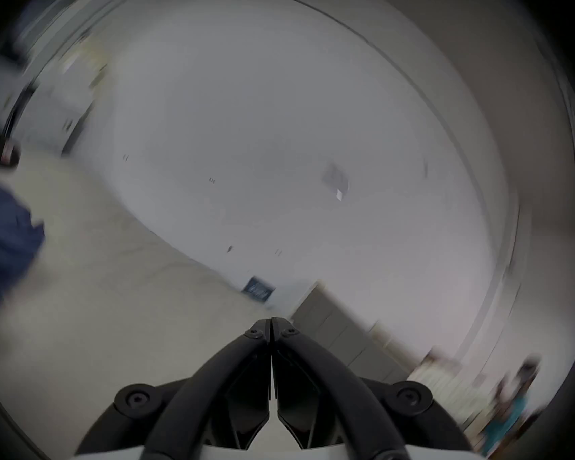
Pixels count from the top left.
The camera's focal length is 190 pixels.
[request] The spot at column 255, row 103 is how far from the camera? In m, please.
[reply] Looks like 1.131 metres.
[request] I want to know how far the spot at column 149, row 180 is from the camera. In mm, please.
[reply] 984 millimetres, roughly.
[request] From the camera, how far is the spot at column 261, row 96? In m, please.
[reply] It's about 1.134 metres away.
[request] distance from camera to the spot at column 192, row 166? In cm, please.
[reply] The depth is 106.3 centimetres.
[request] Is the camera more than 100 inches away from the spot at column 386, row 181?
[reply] no
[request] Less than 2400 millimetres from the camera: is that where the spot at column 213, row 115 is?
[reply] yes
